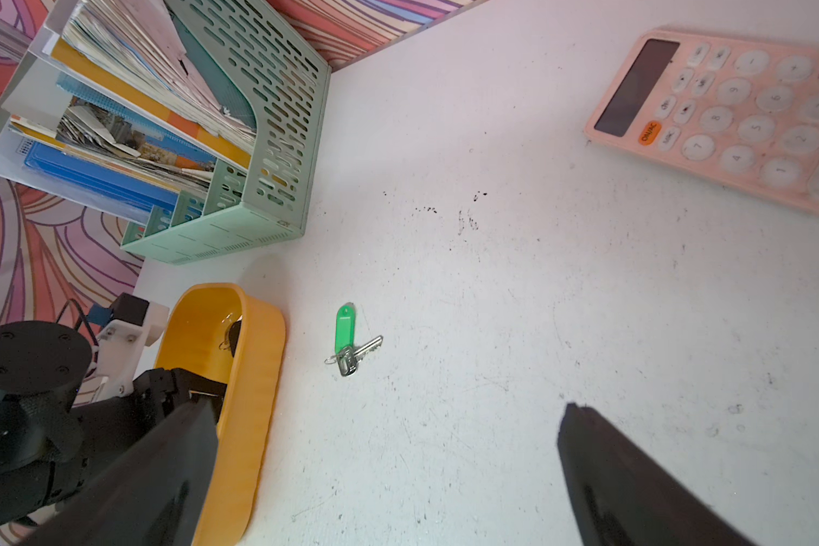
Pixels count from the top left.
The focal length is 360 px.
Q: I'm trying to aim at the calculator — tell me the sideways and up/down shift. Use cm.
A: 22.5 centimetres to the right and 4.2 centimetres up
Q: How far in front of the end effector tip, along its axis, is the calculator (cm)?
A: 15.1 centimetres
